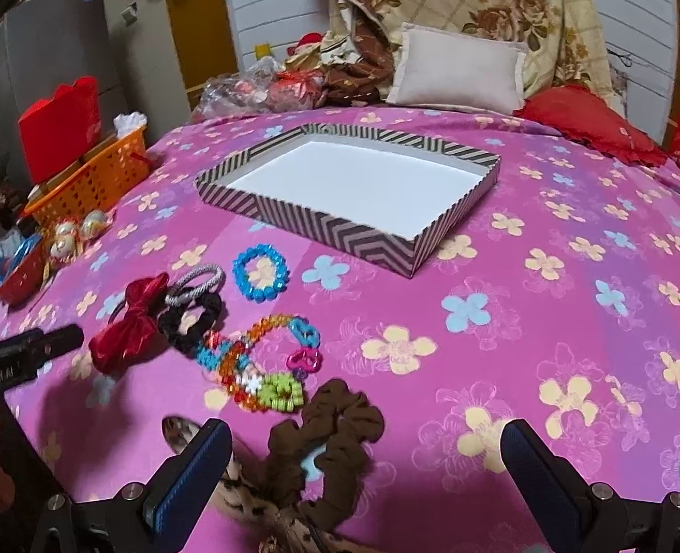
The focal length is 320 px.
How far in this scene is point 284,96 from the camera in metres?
0.887

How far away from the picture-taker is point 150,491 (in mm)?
56

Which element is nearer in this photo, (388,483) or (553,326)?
(388,483)

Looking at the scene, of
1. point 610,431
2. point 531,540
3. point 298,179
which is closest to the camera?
point 531,540

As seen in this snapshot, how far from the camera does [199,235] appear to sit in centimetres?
35.0

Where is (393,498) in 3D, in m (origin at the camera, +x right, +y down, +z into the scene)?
(0.026, 0.110, 0.130)

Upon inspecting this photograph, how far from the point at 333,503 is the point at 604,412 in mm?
175

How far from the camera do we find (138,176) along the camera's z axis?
593mm

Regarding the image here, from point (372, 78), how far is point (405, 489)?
1013 mm

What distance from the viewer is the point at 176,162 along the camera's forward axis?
0.625 metres

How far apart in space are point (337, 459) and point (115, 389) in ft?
0.647

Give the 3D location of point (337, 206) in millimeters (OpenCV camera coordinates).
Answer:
(-3, -76, 342)

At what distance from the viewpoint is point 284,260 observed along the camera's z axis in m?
0.278

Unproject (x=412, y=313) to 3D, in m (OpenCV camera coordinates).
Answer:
(0.051, 0.026, 0.220)

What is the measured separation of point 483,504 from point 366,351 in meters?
0.118

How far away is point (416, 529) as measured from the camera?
4.54 inches

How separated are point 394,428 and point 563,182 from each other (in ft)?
1.395

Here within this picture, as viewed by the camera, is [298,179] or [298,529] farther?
[298,179]

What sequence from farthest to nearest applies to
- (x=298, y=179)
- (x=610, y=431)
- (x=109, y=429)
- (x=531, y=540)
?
(x=298, y=179)
(x=109, y=429)
(x=610, y=431)
(x=531, y=540)

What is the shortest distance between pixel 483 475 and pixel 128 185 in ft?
2.525

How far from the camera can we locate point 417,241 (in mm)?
225

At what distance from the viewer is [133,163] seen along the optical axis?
0.566 metres
